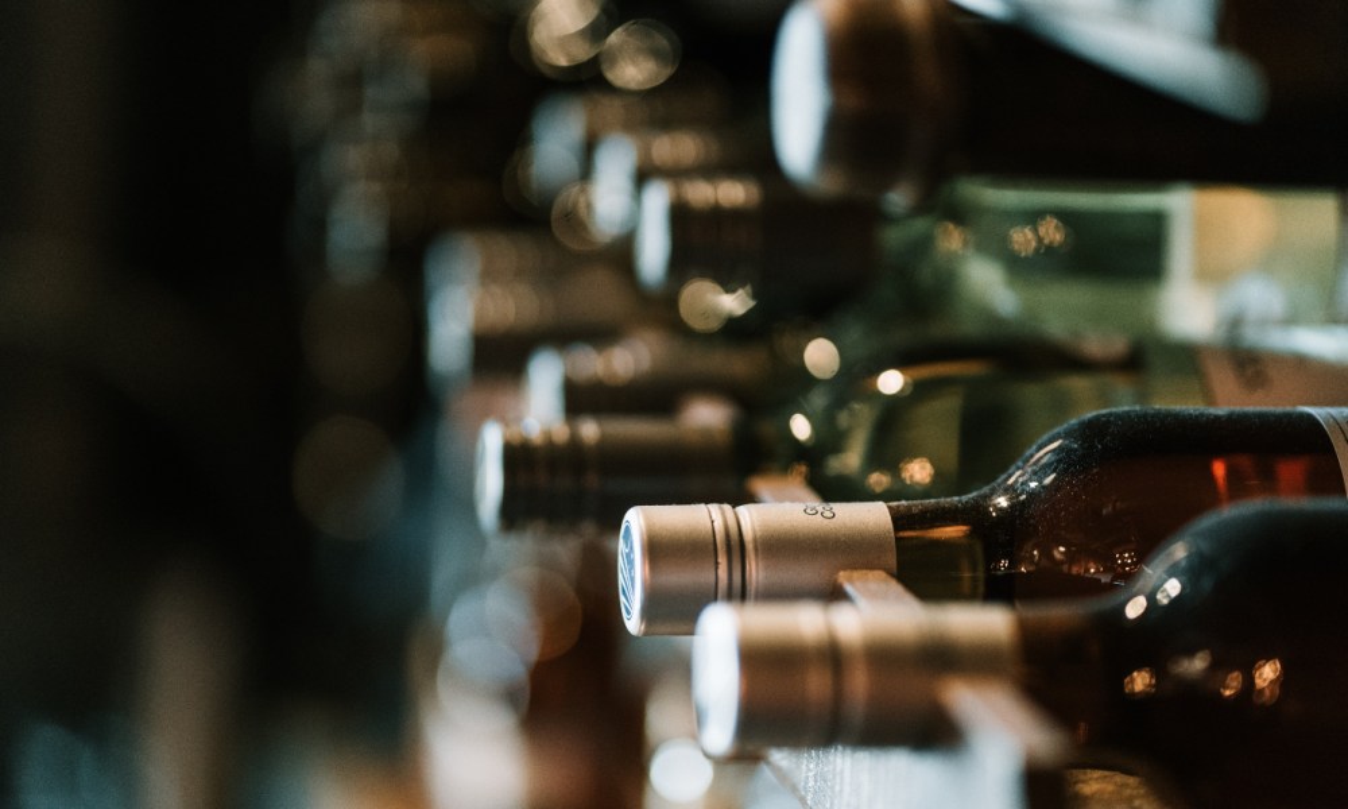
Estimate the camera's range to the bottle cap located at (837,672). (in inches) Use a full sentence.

In this image, the depth of the bottle cap located at (837,672) is roughly 14.8 in.

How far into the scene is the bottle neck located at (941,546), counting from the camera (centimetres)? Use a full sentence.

The estimated depth of the bottle neck located at (941,546) from the camera is 46.0 cm.

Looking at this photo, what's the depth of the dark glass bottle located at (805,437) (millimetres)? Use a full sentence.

Along the camera's viewing axis, the dark glass bottle located at (805,437) is 598 mm out.

